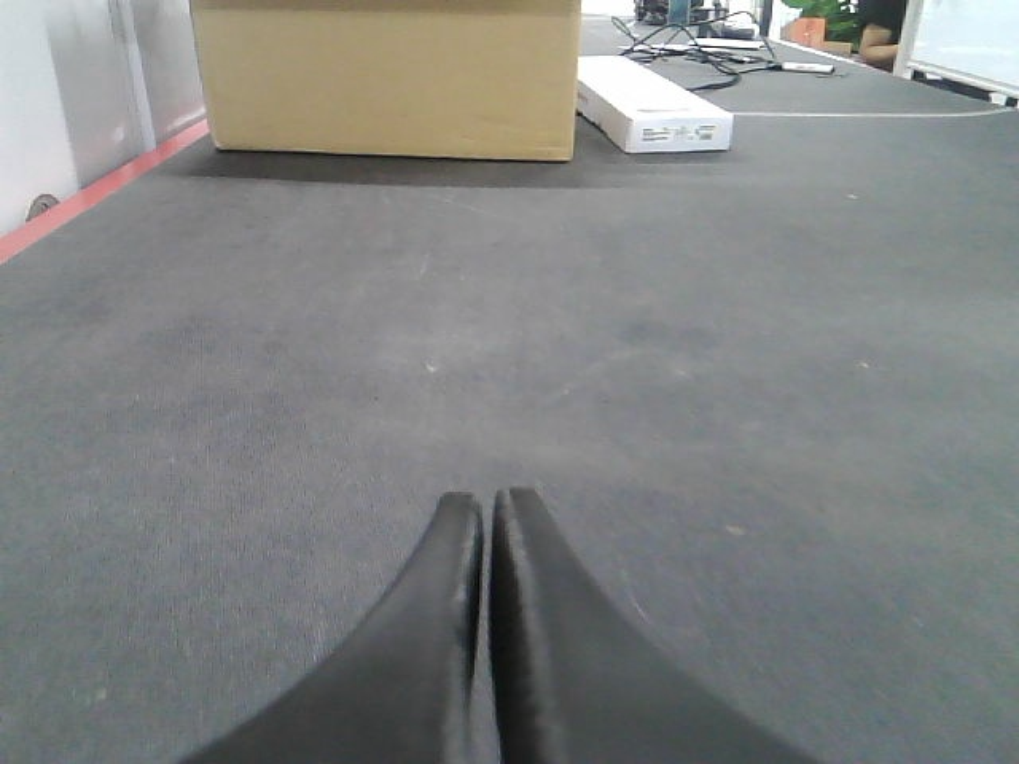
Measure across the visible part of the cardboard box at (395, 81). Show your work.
Actual size ≈ 45.1 cm
Opposite edges: (203, 81), (575, 81)
Size in the image = 575 - 203 = 372 px
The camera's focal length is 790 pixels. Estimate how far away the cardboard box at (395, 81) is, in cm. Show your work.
Depth = focal length · actual size / size in the image = 790 · 45.1 / 372 = 95.8 cm
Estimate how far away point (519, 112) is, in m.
0.966
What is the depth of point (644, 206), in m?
0.829
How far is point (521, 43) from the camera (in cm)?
93.0
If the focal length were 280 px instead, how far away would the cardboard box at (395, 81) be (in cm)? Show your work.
Depth = focal length · actual size / size in the image = 280 · 45.1 / 372 = 33.9 cm
